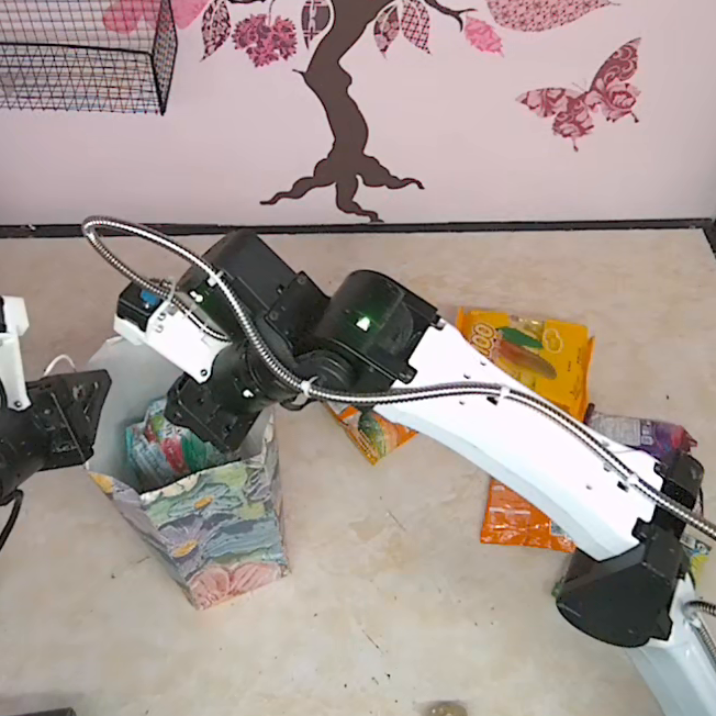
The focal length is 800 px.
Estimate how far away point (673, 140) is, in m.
1.191
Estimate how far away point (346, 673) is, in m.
0.830
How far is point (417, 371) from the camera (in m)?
0.499
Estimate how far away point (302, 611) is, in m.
0.869
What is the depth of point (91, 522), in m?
0.931
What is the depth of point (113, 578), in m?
0.888
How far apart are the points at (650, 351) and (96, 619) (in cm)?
78.6
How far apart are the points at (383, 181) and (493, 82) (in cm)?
21.9
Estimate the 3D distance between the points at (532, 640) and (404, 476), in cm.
22.7
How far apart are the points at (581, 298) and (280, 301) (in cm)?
74.4
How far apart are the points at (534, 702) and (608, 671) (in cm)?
9.1
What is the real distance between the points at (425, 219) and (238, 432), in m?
0.719
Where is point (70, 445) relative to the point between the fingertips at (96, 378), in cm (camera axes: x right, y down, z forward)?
0.9, 4.1, -10.2
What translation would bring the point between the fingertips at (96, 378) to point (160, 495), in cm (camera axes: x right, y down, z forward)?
6.3, 9.7, -3.0
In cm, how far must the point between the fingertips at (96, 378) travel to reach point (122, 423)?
13.9
